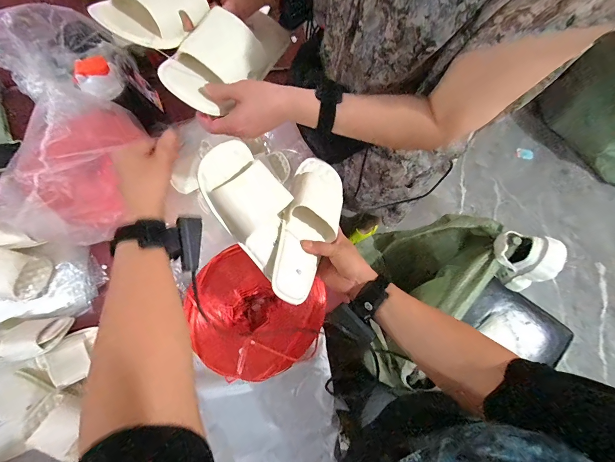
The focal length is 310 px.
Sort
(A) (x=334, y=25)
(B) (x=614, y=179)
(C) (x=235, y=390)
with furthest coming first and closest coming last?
1. (B) (x=614, y=179)
2. (C) (x=235, y=390)
3. (A) (x=334, y=25)

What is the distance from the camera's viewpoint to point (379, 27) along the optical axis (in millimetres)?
375

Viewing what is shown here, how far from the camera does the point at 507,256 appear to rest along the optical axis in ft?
2.481

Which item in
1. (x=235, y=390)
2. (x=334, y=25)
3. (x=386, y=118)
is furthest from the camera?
(x=235, y=390)

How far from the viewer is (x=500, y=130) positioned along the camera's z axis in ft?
5.304

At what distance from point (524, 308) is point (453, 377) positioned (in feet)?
2.483

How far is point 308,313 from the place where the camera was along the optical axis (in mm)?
620

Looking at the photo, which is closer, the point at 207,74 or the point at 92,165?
the point at 207,74

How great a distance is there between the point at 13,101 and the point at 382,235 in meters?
1.164

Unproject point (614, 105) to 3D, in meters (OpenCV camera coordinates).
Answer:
(1.296, -0.530, 1.304)

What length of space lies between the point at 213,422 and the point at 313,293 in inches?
14.88

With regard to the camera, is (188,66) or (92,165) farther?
(92,165)

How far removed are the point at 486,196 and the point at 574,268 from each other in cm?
50.6

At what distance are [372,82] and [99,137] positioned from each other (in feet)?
1.971

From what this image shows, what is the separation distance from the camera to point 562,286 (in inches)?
55.92

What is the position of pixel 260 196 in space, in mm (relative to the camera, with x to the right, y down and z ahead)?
(-69, -50, 456)

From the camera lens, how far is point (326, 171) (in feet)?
1.723

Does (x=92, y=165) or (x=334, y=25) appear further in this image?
(x=92, y=165)

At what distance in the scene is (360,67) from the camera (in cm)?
42.6

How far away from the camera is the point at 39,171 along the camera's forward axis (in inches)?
25.66

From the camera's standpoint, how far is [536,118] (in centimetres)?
168.1

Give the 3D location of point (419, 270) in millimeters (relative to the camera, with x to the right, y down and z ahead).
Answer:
(349, 122, 960)

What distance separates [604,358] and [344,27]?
178.3 cm
